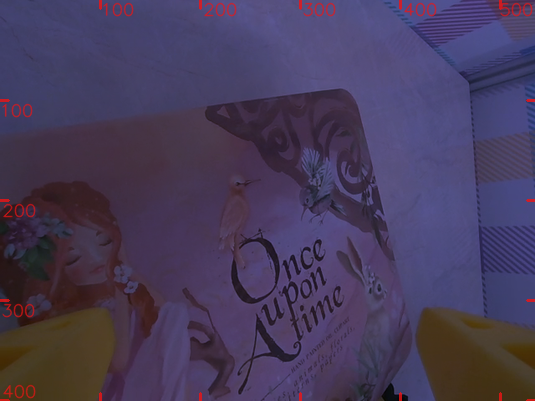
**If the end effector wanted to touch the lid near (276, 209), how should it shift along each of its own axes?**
Right 0.5 centimetres, then up 0.4 centimetres, then forward 6.3 centimetres

